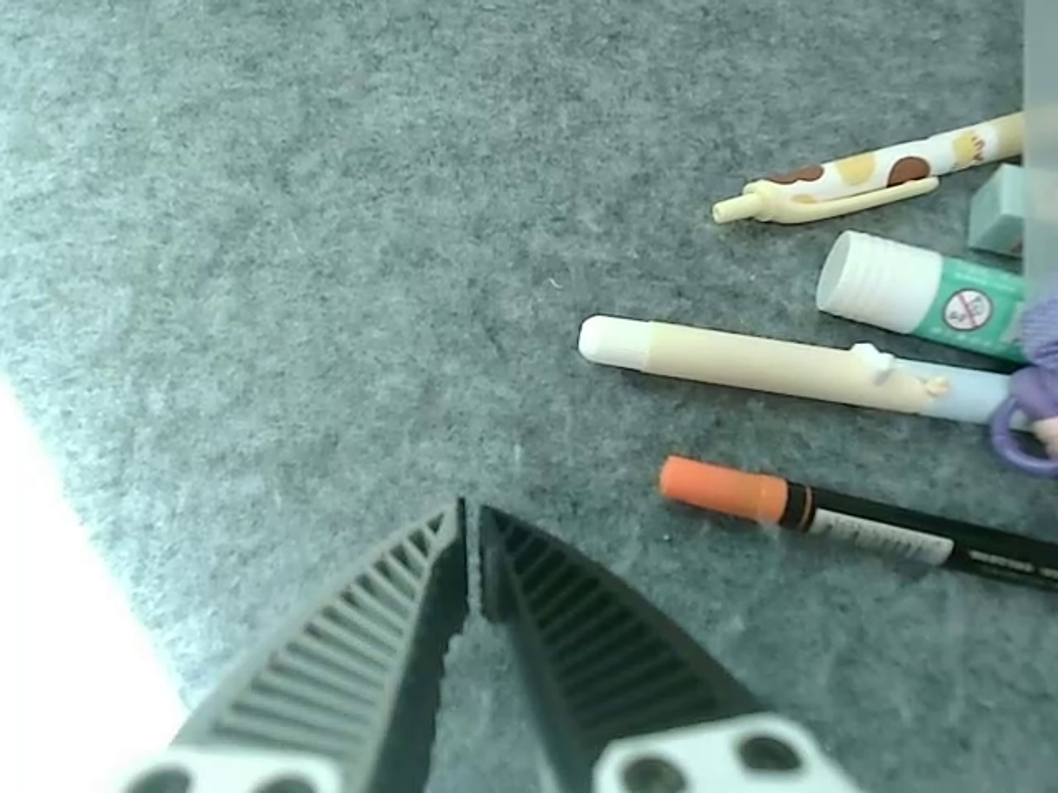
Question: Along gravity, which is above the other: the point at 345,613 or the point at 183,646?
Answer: The one that's higher is the point at 345,613.

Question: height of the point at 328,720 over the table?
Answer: Relative to the table, the height of the point at 328,720 is 0.075 m.

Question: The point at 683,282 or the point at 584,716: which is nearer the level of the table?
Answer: Of the point at 683,282 and the point at 584,716, the point at 683,282 is lower.

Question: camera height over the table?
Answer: The camera is 0.165 m above the table.

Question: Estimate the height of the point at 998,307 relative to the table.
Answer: Measured up from the table, the point at 998,307 is at 0.017 m.

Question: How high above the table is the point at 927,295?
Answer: The point at 927,295 is 0.016 m above the table.

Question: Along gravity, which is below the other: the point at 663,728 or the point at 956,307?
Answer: The one that's lower is the point at 956,307.

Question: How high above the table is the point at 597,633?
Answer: Relative to the table, the height of the point at 597,633 is 0.063 m.

